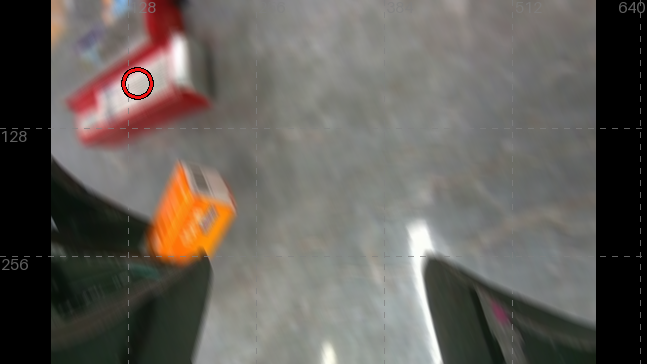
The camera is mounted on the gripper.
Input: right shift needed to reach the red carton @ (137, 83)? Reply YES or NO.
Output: NO
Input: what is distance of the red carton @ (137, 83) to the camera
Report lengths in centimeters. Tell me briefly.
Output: Around 34.5 centimetres.
